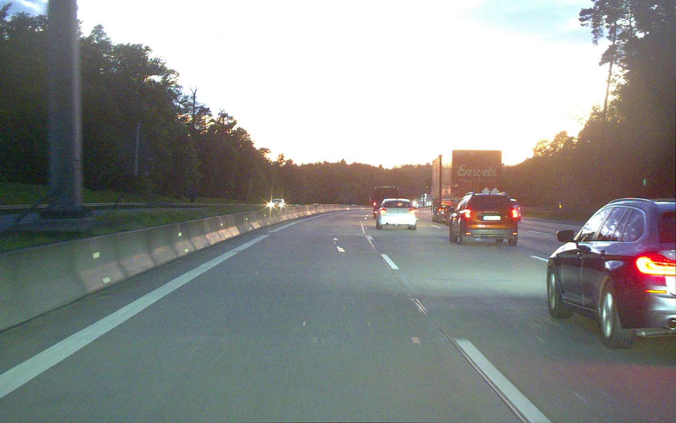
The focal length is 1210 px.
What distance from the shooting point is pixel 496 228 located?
35.5m

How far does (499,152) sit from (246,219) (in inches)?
745

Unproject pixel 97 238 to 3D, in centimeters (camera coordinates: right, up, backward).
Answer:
(-367, -49, -1860)

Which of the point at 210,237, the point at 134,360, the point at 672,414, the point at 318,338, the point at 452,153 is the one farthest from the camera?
the point at 452,153

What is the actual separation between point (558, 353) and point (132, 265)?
11.2 m

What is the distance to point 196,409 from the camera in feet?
26.5

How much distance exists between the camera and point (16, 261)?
1389 cm

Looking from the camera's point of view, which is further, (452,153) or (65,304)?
(452,153)

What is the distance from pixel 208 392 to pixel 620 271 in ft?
15.8

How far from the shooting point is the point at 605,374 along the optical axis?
987 cm

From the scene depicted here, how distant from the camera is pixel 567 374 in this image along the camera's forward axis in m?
9.82

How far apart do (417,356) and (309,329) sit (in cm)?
218

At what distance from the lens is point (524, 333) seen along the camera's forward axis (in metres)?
12.5

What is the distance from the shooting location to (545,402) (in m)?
8.50

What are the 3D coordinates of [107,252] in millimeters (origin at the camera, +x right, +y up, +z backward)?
(-3640, -712, -19249)

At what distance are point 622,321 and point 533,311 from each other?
207 cm

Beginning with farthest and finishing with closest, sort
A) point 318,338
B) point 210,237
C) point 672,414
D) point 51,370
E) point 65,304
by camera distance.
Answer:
point 210,237 → point 65,304 → point 318,338 → point 51,370 → point 672,414

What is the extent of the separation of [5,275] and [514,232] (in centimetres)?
2407

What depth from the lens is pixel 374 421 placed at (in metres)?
7.73

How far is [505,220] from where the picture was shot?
1393 inches

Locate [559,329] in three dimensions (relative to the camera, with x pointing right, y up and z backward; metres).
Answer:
(2.41, -1.31, -12.99)

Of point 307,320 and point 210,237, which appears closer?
point 307,320

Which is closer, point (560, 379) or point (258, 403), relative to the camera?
point (258, 403)
